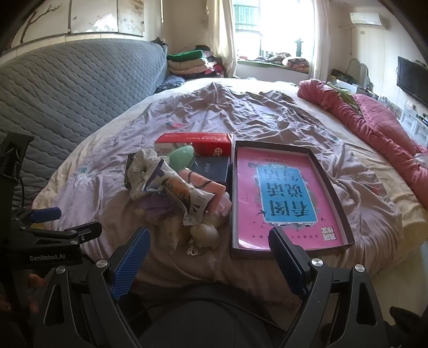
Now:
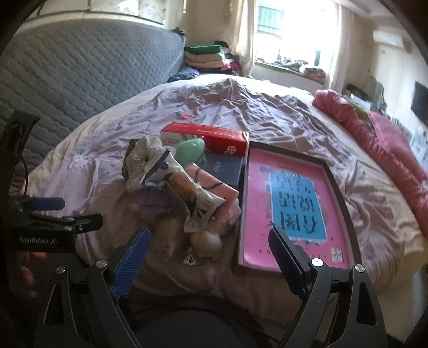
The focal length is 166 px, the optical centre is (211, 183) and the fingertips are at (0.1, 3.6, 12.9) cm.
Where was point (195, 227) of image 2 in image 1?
[192, 221]
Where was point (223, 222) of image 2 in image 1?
[216, 214]
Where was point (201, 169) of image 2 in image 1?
[192, 172]
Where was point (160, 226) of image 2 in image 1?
[163, 225]
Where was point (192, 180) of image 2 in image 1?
[184, 181]
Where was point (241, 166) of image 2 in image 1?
[228, 165]
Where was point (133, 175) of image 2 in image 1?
[135, 185]
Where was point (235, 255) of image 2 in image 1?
[231, 242]
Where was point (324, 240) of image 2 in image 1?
[315, 222]
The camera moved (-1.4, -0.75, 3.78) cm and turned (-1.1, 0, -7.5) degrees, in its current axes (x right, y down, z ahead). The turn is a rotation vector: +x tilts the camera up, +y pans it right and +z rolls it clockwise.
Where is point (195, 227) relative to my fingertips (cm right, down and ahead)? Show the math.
Same point in image 1: (192, 221)
Lens distortion: small
Without the rotation = (192, 221) rotated by (1.1, 0, 7.5) degrees = (188, 215)
Parallax in y = 215 − 227 = -12 px
Pixels from centre = 215 − 183 = 32 px
Depth = (focal length × move down − pixels from centre × move ahead) / parallax = (166 × (-0.75) − 32 × 3.78) / (-12) = (-124.5 − 120.96) / (-12) = -245.46 / (-12) = 20.5 cm
Right of the camera ≈ -2.0 cm
Down from the camera ≈ 5.7 cm
Offset = (right, down, depth) − fingertips = (-2.0, 5.7, 20.5) − (0.1, 3.6, 12.9) = (-2.1, 2.1, 7.6) cm
Between the fingers? no
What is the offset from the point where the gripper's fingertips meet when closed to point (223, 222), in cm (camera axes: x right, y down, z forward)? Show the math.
Same point in image 1: (216, 214)
Lens distortion: small
Without the rotation = (216, 214) rotated by (1.1, 0, 7.5) degrees = (212, 211)
Parallax in x = 212 − 223 = -11 px
Pixels from centre = 212 − 211 = 1 px
Depth = (focal length × move right − pixels from centre × move ahead) / parallax = (166 × (-1.4) − 1 × 3.78) / (-11) = (-232.4 − 3.78) / (-11) = -236.18 / (-11) = 21.5 cm
Right of the camera ≈ 1.6 cm
Down from the camera ≈ 5.2 cm
Offset = (right, down, depth) − fingertips = (1.6, 5.2, 21.5) − (0.1, 3.6, 12.9) = (1.5, 1.6, 8.6) cm
Between the fingers? no
